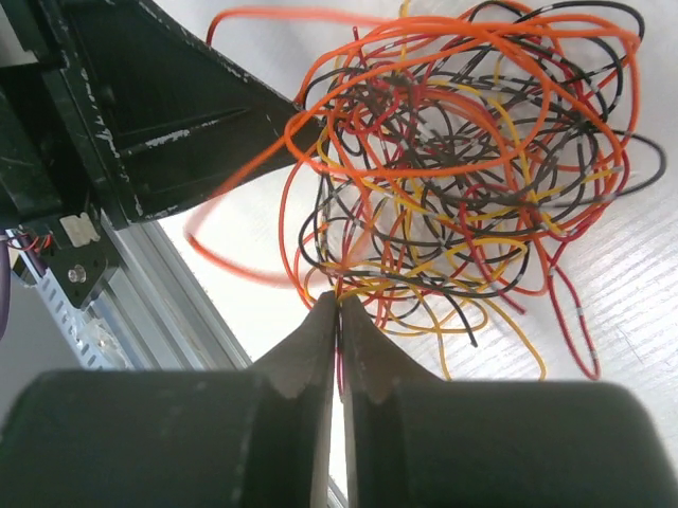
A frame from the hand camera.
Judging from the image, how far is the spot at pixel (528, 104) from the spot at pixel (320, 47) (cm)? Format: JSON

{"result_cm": 9.9}

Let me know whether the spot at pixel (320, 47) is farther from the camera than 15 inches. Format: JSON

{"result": false}

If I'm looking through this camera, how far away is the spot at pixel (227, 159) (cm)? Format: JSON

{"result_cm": 14.3}

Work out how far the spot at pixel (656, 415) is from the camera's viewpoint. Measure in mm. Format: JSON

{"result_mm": 157}

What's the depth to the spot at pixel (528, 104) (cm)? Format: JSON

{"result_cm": 15.3}

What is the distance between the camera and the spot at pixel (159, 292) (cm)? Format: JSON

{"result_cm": 28.5}

